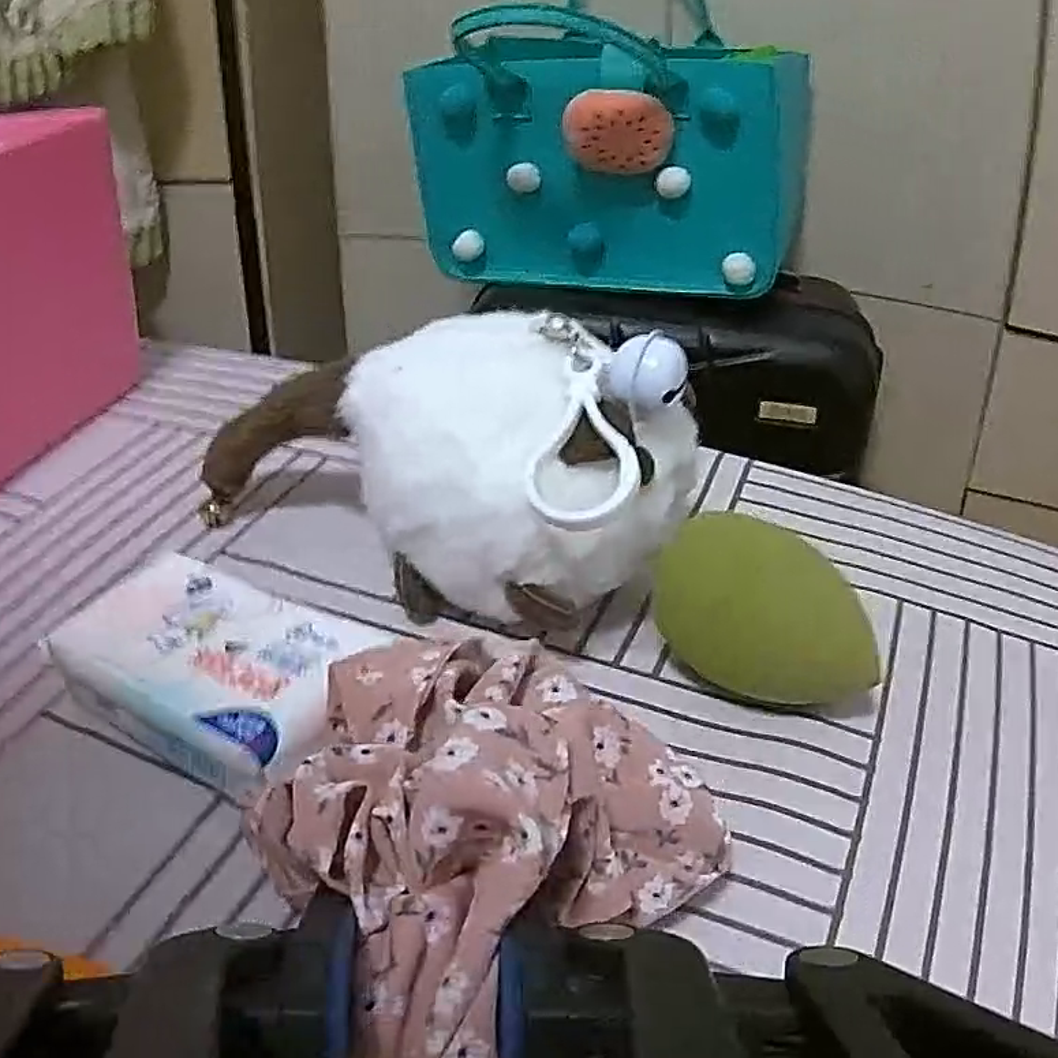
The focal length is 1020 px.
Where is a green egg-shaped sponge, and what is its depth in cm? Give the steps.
Position in the image: (763, 612)
Edges: (709, 691), (822, 552)
Size in the image = √((822 - 709)² + (691 - 552)²) = 179 px
Physical size ≈ 4.1 cm
Distance from the camera = focal length × physical size / size in the image = 1020 × 4.1 / 179 = 23.4 cm
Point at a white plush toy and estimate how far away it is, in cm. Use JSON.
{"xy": [505, 479], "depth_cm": 22.1}
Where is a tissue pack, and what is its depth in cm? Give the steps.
Position in the image: (202, 672)
Edges: (142, 744), (257, 588)
Size in the image = √((257 - 142)² + (744 - 588)²) = 194 px
Physical size ≈ 4.3 cm
Distance from the camera = focal length × physical size / size in the image = 1020 × 4.3 / 194 = 22.6 cm
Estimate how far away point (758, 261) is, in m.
0.73
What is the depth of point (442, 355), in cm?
23.7
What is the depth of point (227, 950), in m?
0.10
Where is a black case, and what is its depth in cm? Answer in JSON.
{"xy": [778, 372], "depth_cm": 74.5}
